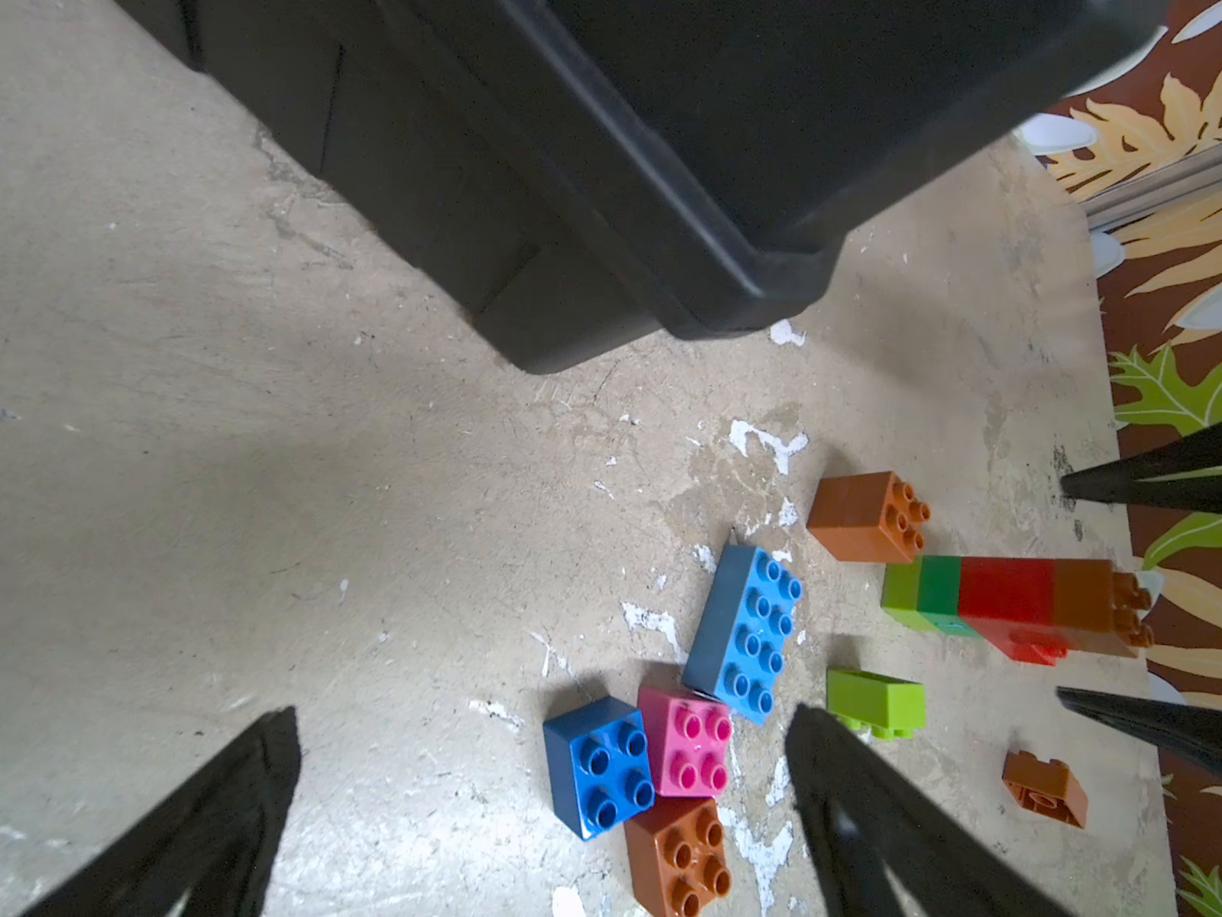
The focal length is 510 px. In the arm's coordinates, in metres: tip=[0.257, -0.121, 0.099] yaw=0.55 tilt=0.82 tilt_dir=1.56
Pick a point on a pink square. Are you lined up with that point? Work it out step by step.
Pink square: at (690, 727)
Going straight down, the gripper lands at: (419, 662)
Error right in the picture ≈ 0.101 m
Error up in the picture ≈ -0.028 m
Picture right, in the arm's axes = (cos(yaw), sin(yaw)) = (cos(0.55), sin(0.55)) = (0.853, 0.523)
Picture up, in the arm's axes = (-sin(yaw), cos(yaw)) = (-0.523, 0.853)
Move = error right × picture right + error up × picture up = 0.101 × (0.853, 0.523) + (-0.028) × (-0.523, 0.853) = (0.101, 0.029) m
Target = tip + move = (0.257, -0.121) + (0.101, 0.029) = (0.358, -0.092) m
Distance to move = √(0.101² + 0.029²) = 0.105 m
Lined up (within 0.02 m)? 0.105 ≥ 0.02, so no
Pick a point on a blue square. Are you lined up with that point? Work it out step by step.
Blue square: at (735, 663)
Going straight down, the gripper lands at: (419, 662)
Error right in the picture ≈ 0.127 m
Error up in the picture ≈ -0.009 m
Picture right, in the arm's axes = (cos(yaw), sin(yaw)) = (cos(0.55), sin(0.55)) = (0.853, 0.523)
Picture up, in the arm's axes = (-sin(yaw), cos(yaw)) = (-0.523, 0.853)
Move = error right × picture right + error up × picture up = 0.127 × (0.853, 0.523) + (-0.009) × (-0.523, 0.853) = (0.113, 0.059) m
Target = tip + move = (0.257, -0.121) + (0.113, 0.059) = (0.370, -0.062) m
Distance to move = √(0.113² + 0.059²) = 0.127 m
Lined up (within 0.02 m)? 0.127 ≥ 0.02, so no
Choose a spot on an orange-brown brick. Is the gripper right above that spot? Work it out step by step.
Orange-brown brick: at (868, 513)
Going straight down, the gripper lands at: (419, 662)
Error right in the picture ≈ 0.211 m
Error up in the picture ≈ 0.051 m
Picture right, in the arm's axes = (cos(yaw), sin(yaw)) = (cos(0.55), sin(0.55)) = (0.853, 0.523)
Picture up, in the arm's axes = (-sin(yaw), cos(yaw)) = (-0.523, 0.853)
Move = error right × picture right + error up × picture up = 0.211 × (0.853, 0.523) + 0.051 × (-0.523, 0.853) = (0.153, 0.154) m
Target = tip + move = (0.257, -0.121) + (0.153, 0.154) = (0.410, 0.033) m
Distance to move = √(0.153² + 0.154²) = 0.217 m
Lined up (within 0.02 m)? 0.217 ≥ 0.02, so no
